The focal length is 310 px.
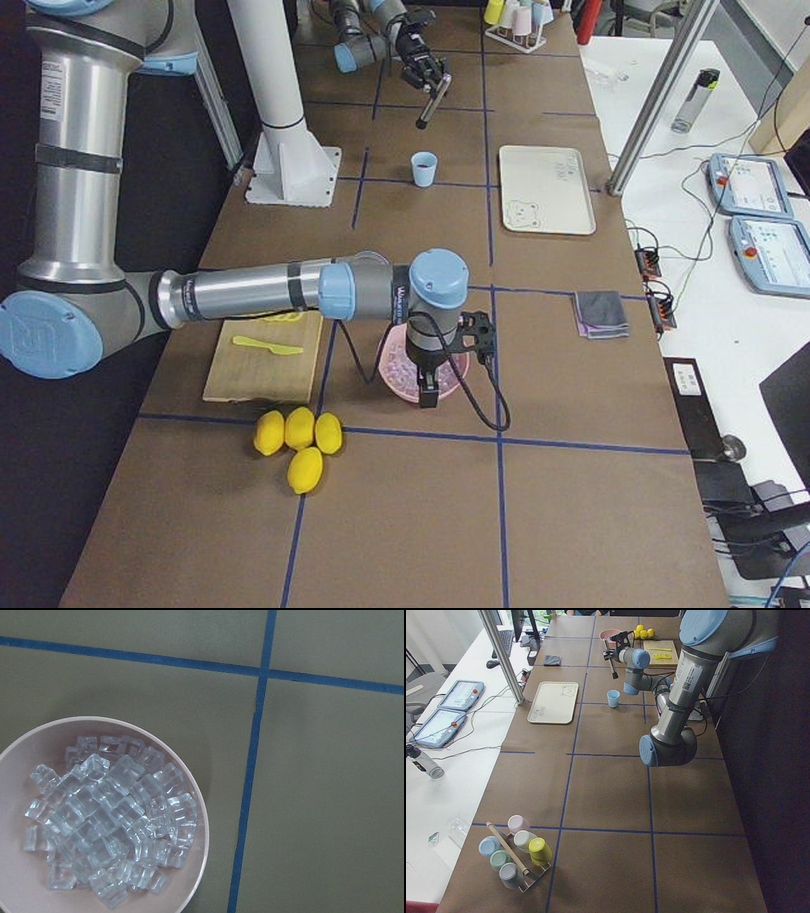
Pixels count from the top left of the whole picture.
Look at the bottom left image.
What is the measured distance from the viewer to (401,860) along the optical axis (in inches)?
14.07

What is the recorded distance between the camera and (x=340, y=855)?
0.36 metres

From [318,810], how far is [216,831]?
4.75 inches

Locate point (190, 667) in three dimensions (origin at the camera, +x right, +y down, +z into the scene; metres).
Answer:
(-0.013, -0.106, 0.347)

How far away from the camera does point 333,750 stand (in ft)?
1.15

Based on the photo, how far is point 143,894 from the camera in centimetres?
32.1

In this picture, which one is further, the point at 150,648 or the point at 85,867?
the point at 150,648

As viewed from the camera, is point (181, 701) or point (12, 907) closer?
point (12, 907)

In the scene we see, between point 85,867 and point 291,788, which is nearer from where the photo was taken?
point 85,867

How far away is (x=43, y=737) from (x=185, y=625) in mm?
193

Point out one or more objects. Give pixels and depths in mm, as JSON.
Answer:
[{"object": "bowl", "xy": [14, 788], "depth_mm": 295}]

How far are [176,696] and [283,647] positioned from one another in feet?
0.44

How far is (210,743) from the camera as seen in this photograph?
0.35 m

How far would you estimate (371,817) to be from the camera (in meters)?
0.35

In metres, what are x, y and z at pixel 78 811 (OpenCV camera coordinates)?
(-0.120, 0.049, 0.300)

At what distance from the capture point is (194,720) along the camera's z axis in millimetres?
351

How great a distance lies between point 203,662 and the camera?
1.137ft

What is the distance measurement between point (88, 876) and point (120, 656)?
0.779ft
